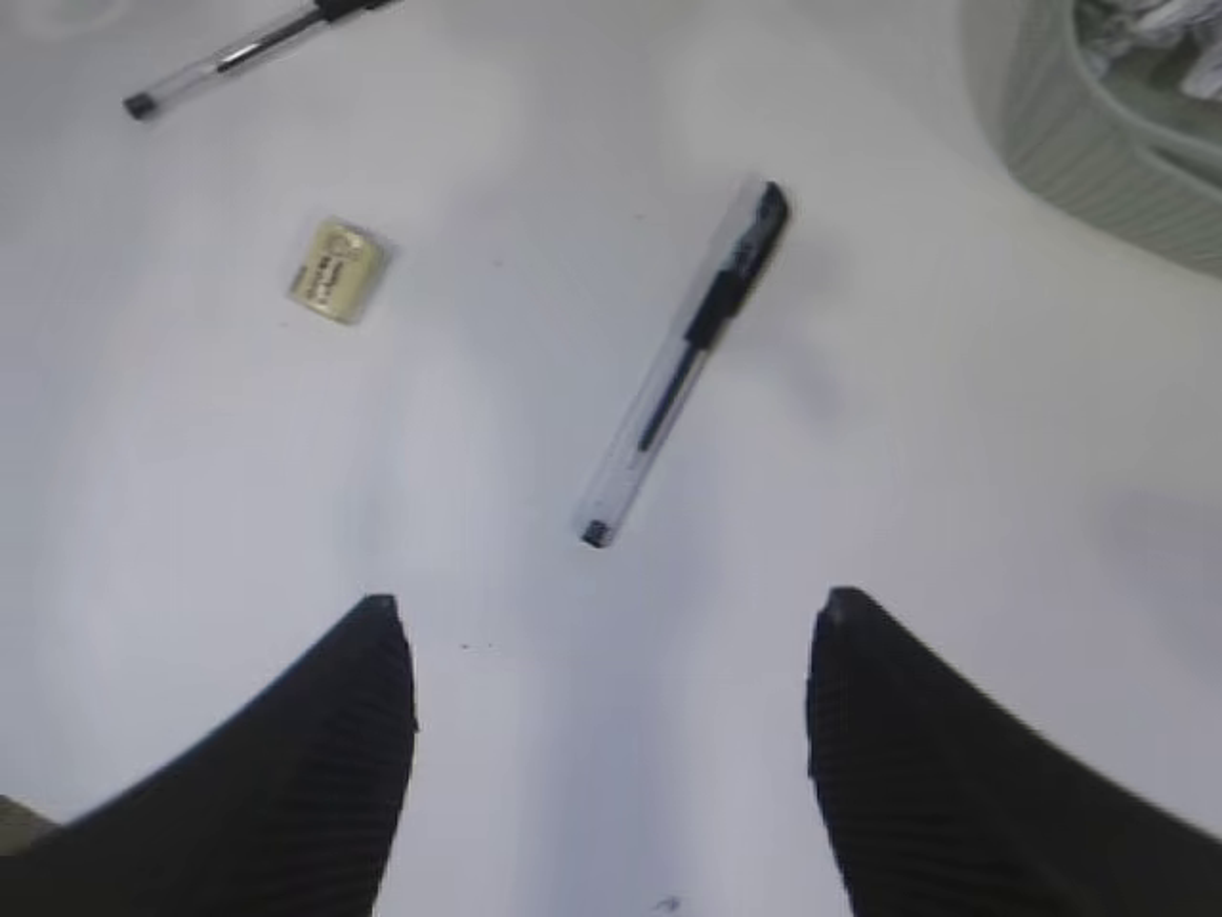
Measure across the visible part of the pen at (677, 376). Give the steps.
Physical size: about 14.9 cm
Edge pixels: (591, 545), (777, 185)
Size in the image = sqrt((777 - 591)^2 + (545 - 185)^2) = 405 px
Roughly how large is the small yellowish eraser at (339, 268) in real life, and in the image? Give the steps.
Physical size: about 3.3 cm
Edge pixels: (320, 311), (358, 230)
Size in the image = sqrt((358 - 320)^2 + (311 - 230)^2) = 89 px
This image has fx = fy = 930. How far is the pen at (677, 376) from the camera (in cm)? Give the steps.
Depth = focal length * physical size / size in the image = 930 * 14.9 / 405 = 34.2 cm
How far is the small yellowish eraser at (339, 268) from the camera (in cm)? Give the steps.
Depth = focal length * physical size / size in the image = 930 * 3.3 / 89 = 34.5 cm
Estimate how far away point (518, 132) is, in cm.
35.9
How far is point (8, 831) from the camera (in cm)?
33.3
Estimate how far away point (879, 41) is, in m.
0.360
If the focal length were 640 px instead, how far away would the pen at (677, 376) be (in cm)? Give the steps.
Depth = focal length * physical size / size in the image = 640 * 14.9 / 405 = 23.5 cm
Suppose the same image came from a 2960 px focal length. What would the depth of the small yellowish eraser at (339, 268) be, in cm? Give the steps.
Depth = focal length * physical size / size in the image = 2960 * 3.3 / 89 = 109.8 cm
